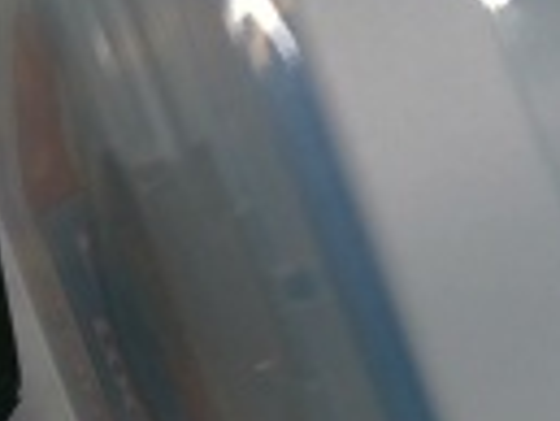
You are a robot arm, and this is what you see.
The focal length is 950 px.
is the point at x=557, y=58 closer than 50 millimetres to the camera
Answer: no
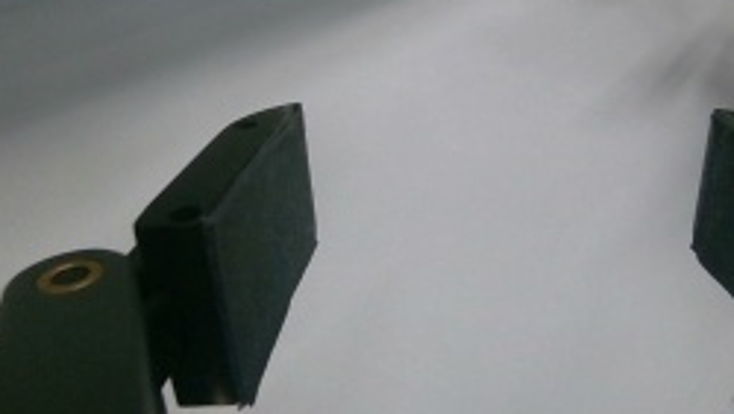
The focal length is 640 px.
is the point at x=559, y=136 closer than 100 millimetres to the camera
Answer: no
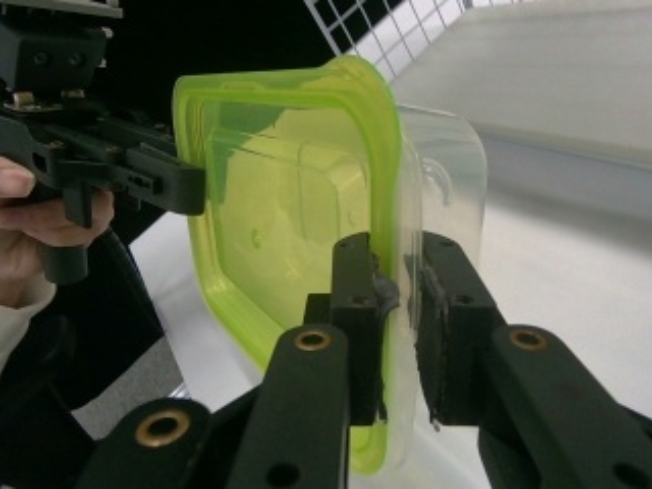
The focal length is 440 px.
is the point at x=84, y=133 closer than 400 millimetres to the camera
Answer: yes
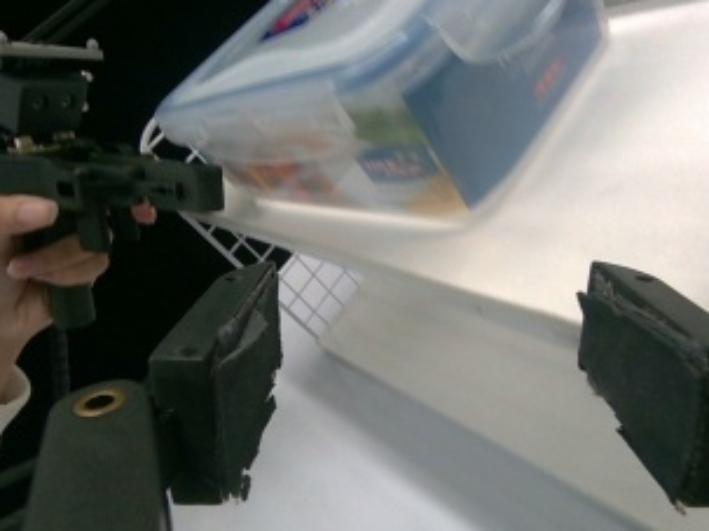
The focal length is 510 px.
is the point at x=251, y=211 closer than 100 millimetres to the camera
Answer: no
